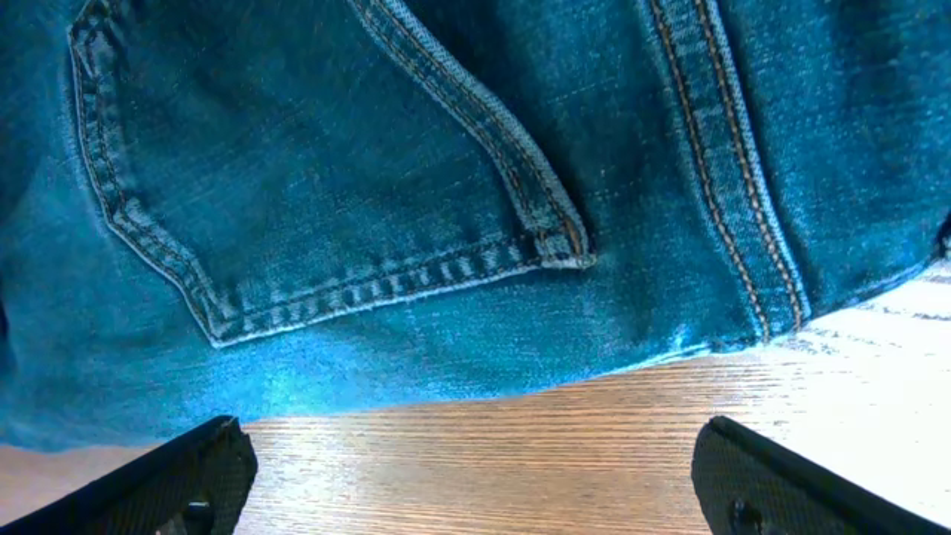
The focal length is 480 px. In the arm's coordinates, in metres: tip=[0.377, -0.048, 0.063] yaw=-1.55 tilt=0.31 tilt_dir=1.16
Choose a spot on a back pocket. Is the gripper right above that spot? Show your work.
Back pocket: pixel (343, 193)
Where the gripper would land: (521, 331)
Gap right in the picture ≈ -0.060 m
Gap up in the picture ≈ 0.037 m
Picture right, in the arm's axes = (cos(yaw), sin(yaw)) = (cos(-1.55), sin(-1.55)) = (0.021, -1.000)
Picture up, in the arm's axes = (-sin(yaw), cos(yaw)) = (1.000, 0.021)
Move = gap right × picture right + gap up × picture up = -0.060 × (0.021, -1.000) + 0.037 × (1.000, 0.021) = (0.036, 0.061) m
Goal = tip + move = (0.377, -0.048) + (0.036, 0.061) = (0.413, 0.013) m
Distance to move = √(0.036² + 0.061²) = 0.071 m
Lined up (within 0.02 m)? 0.071 ≥ 0.02, so no
